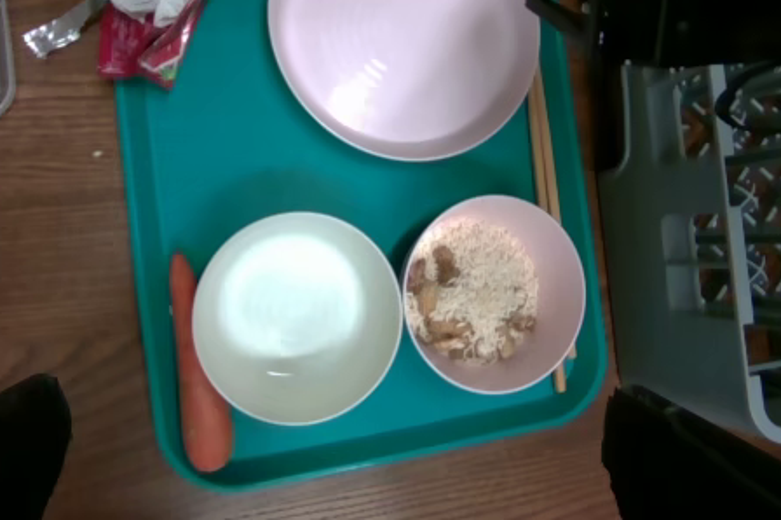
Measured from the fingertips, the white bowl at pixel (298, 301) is 26.9cm away.
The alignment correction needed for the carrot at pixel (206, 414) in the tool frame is 7.6cm left and 18.0cm down.
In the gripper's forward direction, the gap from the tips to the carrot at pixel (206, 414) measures 17.1cm.
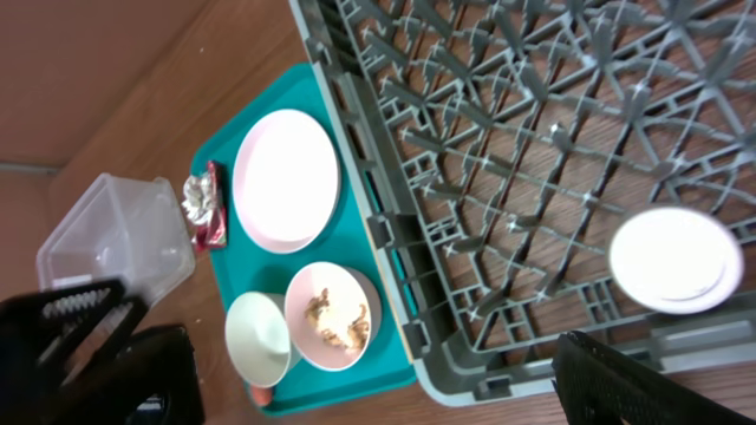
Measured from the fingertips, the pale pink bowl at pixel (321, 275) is 37.3cm away.
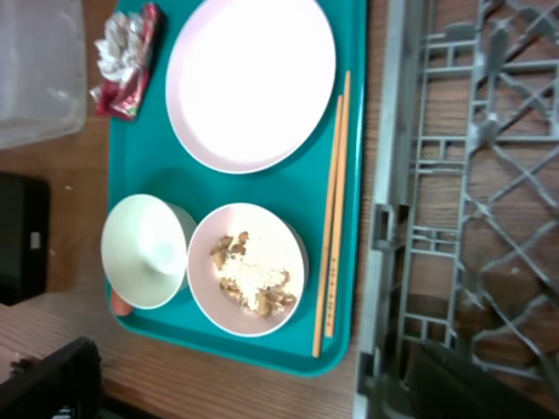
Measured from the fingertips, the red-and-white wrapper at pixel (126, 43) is 43.6cm away.
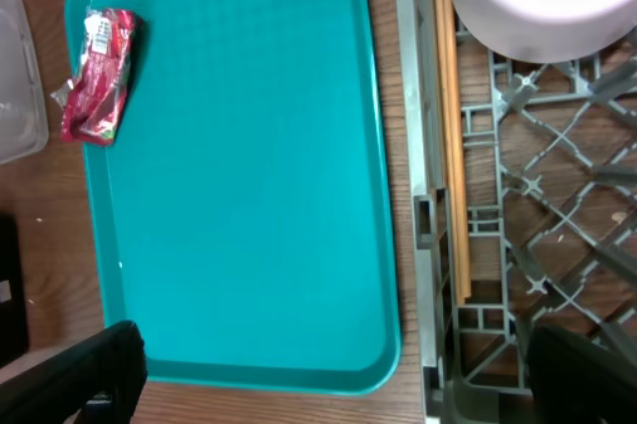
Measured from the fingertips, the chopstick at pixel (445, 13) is 24.9cm away.
